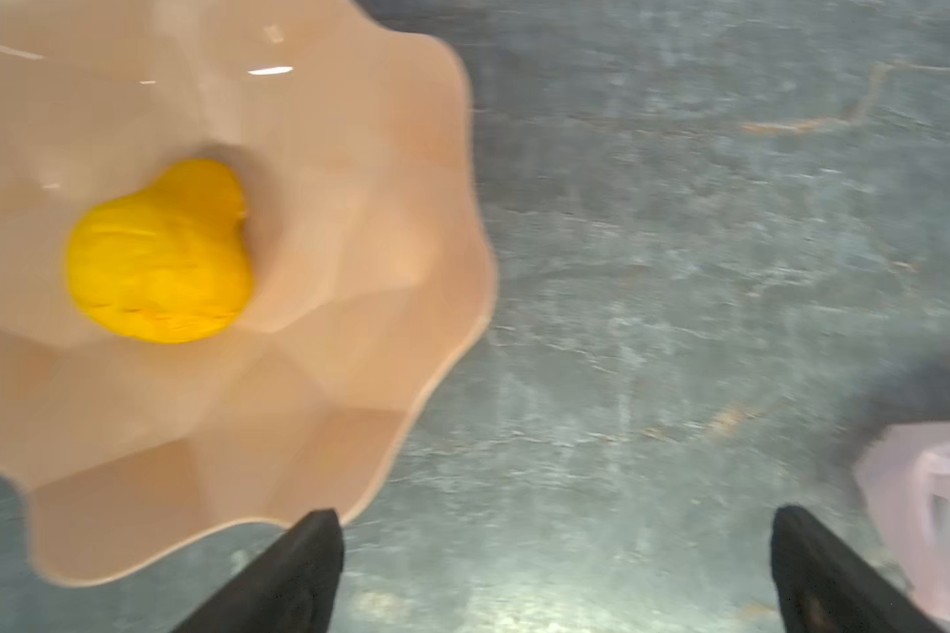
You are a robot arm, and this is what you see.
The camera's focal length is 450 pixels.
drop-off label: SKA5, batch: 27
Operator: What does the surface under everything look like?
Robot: It's a worn, mottled grey surface with some rusty-brown marks.
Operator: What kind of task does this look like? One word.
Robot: Sorting
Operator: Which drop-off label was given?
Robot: The drop-off label is SKA5.
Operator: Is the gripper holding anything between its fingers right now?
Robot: No, there's nothing between the fingers.
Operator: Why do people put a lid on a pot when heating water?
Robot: It traps the heat so the water boils sooner.
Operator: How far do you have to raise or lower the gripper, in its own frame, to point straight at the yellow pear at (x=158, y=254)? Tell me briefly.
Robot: 0.013 meters up in the tool frame.
